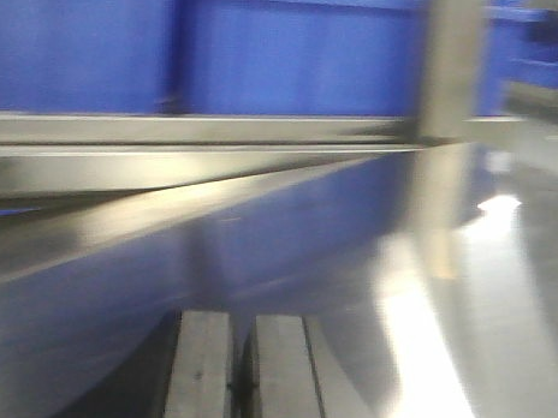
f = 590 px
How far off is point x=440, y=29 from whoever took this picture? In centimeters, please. Seen from the camera, point x=440, y=29 lies at a depth of 73.4 cm.
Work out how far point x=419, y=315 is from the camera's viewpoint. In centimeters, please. Point x=419, y=315 sits 41.4 cm from the camera.
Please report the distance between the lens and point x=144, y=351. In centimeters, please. Point x=144, y=351 sits 9.8 cm from the camera.
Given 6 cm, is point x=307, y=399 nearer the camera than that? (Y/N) N
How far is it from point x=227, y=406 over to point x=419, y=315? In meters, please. The straight-line distance between point x=227, y=406 and point x=419, y=315 is 0.346 m.
